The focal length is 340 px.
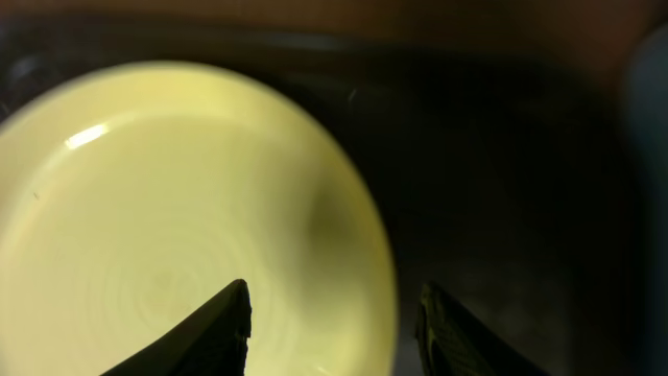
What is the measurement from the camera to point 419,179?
142 millimetres

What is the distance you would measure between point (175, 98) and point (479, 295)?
15.3 centimetres

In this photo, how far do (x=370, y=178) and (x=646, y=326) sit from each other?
0.118 meters

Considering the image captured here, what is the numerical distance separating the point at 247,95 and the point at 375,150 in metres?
0.060

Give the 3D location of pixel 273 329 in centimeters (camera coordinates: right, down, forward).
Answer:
(-2.3, 5.8, 13.7)

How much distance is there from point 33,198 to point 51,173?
0.043ft

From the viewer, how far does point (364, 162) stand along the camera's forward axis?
14.4 cm

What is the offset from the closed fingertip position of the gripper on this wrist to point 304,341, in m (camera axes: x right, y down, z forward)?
(-0.011, 0.027, 0.041)

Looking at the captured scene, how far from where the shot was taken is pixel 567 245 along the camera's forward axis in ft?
0.442

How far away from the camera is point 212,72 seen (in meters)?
0.147

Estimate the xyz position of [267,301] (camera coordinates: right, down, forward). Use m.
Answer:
(-0.026, 0.047, 0.138)

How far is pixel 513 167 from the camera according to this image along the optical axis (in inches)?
5.51

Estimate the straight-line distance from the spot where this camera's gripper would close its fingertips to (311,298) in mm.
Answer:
45

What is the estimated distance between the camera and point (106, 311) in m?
0.142

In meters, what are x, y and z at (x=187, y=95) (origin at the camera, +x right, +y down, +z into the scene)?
(-0.063, -0.040, 0.148)

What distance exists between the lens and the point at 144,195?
0.480ft

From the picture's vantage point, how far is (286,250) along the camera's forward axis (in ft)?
0.461

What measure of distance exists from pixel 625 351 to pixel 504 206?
0.069 m

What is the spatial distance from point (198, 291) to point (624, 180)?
179 mm

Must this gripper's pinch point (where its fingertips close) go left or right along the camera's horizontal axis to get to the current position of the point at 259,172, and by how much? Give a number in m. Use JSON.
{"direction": "left", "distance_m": 0.030}

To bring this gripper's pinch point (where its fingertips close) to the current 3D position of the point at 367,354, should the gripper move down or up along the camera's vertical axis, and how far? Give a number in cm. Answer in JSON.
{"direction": "down", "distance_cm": 3.3}

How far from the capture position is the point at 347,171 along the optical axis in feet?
0.471
